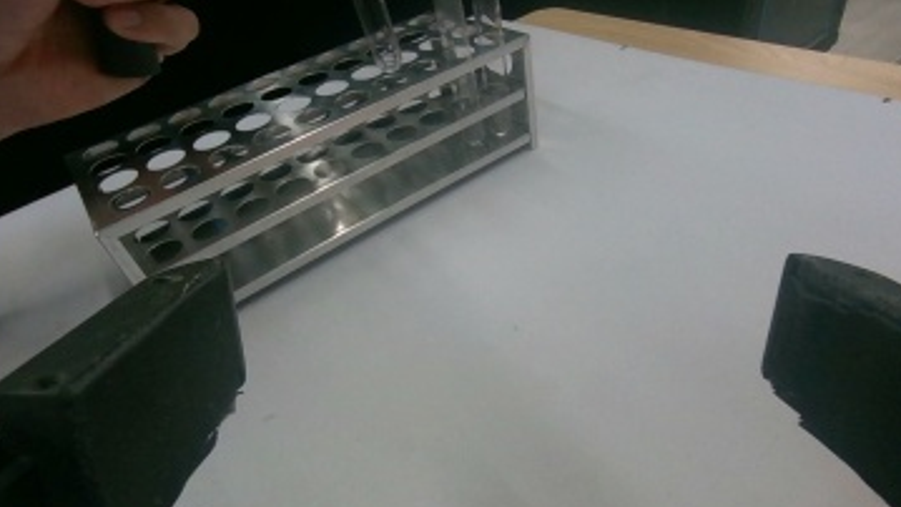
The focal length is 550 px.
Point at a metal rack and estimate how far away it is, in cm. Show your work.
Position in the image: (289, 186)
Endpoints: (106, 246), (530, 76)
Span in pixels = √((530 - 106)² + (246 - 76)²) = 457 px
Real span ≈ 24.0 cm
Distance = focal length · real span / span in pixels = 550 · 24.0 / 457 = 28.9 cm
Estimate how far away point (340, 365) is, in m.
0.246
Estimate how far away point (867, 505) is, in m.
0.167
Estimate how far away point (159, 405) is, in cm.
6.9
